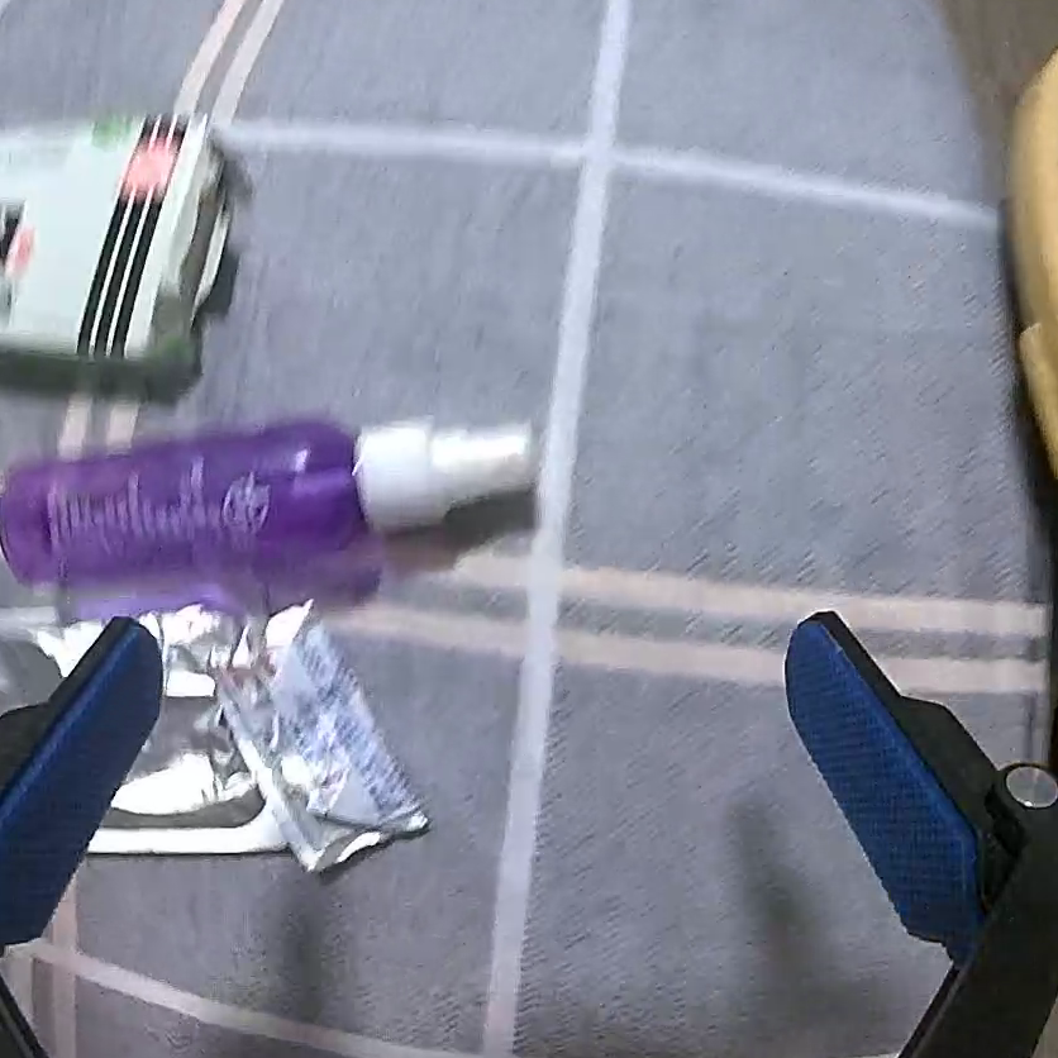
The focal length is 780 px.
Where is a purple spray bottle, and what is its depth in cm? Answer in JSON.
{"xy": [219, 516], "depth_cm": 16.0}
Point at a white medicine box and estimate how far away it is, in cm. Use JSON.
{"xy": [41, 252], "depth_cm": 19.0}
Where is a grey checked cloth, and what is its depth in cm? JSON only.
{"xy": [737, 344], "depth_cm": 19.0}
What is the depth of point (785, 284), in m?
0.19
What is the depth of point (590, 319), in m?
0.20
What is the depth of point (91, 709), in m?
0.09
